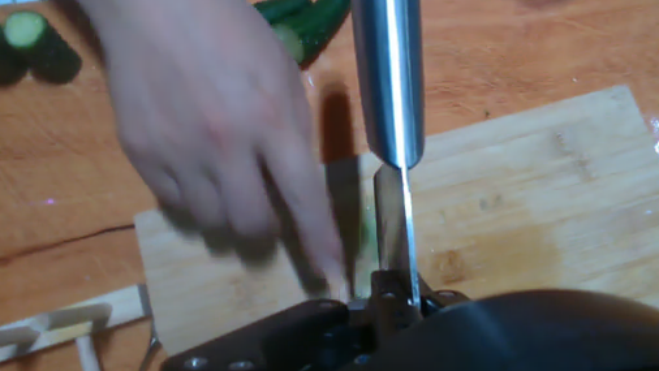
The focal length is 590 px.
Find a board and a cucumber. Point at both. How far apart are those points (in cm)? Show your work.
Board: pixel (546, 207), depth ≈ 36.5 cm
Cucumber: pixel (34, 38), depth ≈ 35.7 cm
Difference across the image ≈ 32.9 cm
Depth difference = 36.5 − 35.7 = 0.8 cm
Straight-line distance = √(difference across the image² + depth difference²) = √(32.9² + 0.8²) = 32.9 cm
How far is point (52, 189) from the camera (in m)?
0.383
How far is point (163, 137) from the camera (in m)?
0.257
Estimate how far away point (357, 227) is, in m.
0.363
